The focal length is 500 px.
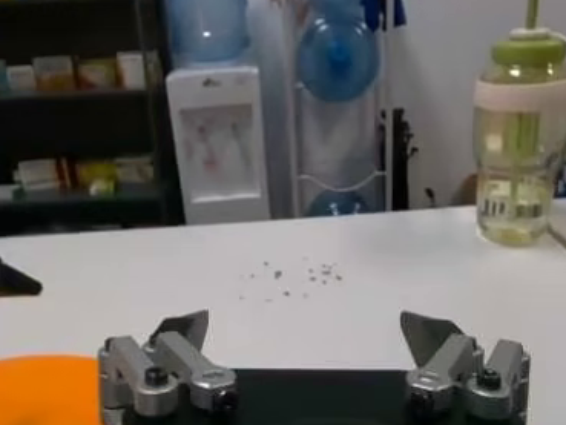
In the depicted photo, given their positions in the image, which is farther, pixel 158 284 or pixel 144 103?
pixel 144 103

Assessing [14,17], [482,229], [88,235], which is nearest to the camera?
[482,229]

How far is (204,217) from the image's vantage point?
1.772m

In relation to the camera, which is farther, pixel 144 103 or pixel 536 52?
pixel 144 103

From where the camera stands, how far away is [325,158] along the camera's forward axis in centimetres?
209.9

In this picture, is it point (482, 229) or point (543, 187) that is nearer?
point (543, 187)

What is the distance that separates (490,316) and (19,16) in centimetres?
201.0

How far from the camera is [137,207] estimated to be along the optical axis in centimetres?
204.5

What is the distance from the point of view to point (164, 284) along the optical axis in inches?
22.57

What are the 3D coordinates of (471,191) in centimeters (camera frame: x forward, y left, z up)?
(206.0, -77.4, 8.9)

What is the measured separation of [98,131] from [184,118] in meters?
0.563

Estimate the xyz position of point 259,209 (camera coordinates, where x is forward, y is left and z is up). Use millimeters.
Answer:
(1770, 82, 12)

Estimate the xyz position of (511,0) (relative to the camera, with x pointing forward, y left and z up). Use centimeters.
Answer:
(188.9, -87.0, 80.7)

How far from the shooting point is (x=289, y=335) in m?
0.471

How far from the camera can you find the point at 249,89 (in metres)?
1.613

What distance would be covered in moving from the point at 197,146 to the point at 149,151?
441 mm

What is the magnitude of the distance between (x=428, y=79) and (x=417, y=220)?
4.846ft

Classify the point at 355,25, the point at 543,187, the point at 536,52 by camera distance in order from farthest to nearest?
the point at 355,25, the point at 543,187, the point at 536,52

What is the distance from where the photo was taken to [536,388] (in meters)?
0.390

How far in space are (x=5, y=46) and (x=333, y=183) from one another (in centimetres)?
140.1

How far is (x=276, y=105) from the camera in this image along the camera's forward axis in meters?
2.021

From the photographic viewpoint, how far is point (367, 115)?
80.20 inches

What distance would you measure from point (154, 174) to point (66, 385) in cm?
156.4
